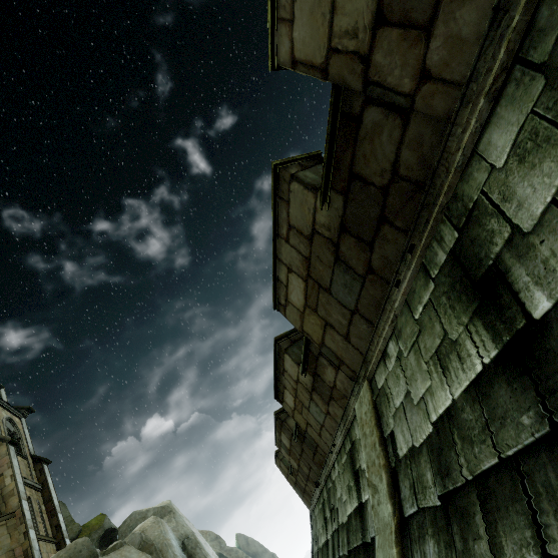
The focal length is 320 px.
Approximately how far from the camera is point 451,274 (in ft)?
6.63

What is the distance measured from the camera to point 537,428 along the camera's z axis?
1336 mm

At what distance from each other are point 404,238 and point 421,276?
0.45 meters

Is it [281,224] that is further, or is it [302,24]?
[281,224]

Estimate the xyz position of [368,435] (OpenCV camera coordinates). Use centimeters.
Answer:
(104, 180, 375)

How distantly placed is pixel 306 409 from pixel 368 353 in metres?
3.43

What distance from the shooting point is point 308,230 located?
147 inches

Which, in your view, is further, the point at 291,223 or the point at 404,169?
the point at 291,223

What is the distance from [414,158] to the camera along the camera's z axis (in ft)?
7.47

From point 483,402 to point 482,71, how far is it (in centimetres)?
182

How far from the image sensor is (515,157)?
4.75 feet

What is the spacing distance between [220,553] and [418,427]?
247ft

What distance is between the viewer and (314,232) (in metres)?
3.69

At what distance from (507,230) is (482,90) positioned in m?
0.79

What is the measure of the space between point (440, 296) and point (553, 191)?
3.36 ft

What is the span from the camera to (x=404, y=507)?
9.26ft

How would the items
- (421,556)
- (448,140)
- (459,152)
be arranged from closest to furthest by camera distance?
(459,152) → (448,140) → (421,556)

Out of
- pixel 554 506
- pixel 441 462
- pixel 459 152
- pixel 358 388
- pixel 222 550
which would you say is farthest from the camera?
pixel 222 550

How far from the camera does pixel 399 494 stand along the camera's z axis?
118 inches

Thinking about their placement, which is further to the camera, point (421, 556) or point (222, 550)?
point (222, 550)

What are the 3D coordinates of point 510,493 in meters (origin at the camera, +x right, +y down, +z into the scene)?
(1.09, 1.00, 1.50)

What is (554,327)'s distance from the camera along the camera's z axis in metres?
1.28

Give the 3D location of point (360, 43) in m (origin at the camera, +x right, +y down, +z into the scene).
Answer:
(0.57, -1.65, 2.16)
